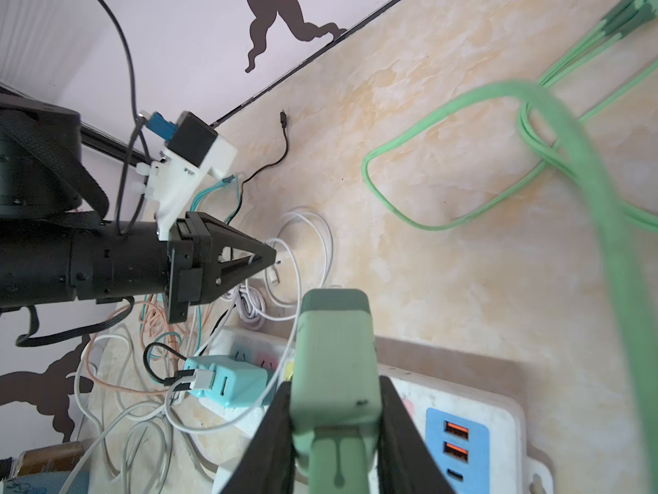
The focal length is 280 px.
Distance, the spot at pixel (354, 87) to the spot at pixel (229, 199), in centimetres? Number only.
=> 25.5
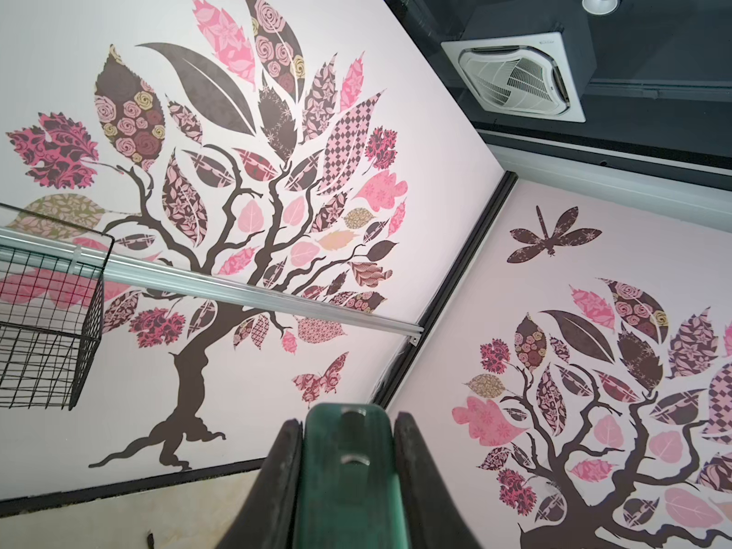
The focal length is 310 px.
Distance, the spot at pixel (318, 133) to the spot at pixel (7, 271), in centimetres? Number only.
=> 47.5
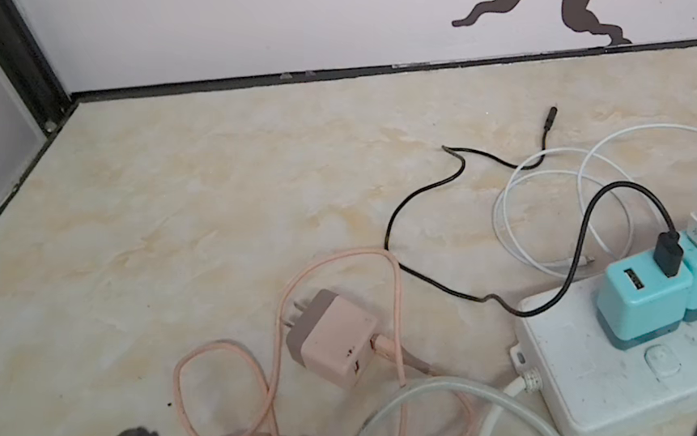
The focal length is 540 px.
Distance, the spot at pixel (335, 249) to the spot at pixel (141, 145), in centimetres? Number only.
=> 24.4
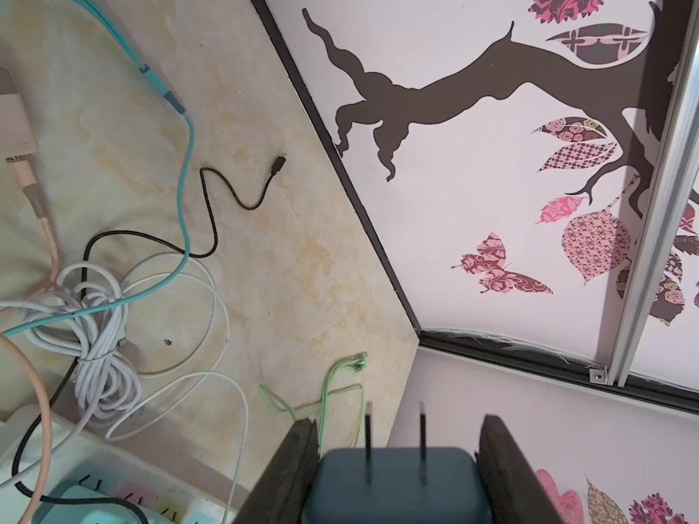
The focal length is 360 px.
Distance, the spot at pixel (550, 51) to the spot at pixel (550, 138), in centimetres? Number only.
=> 10.2
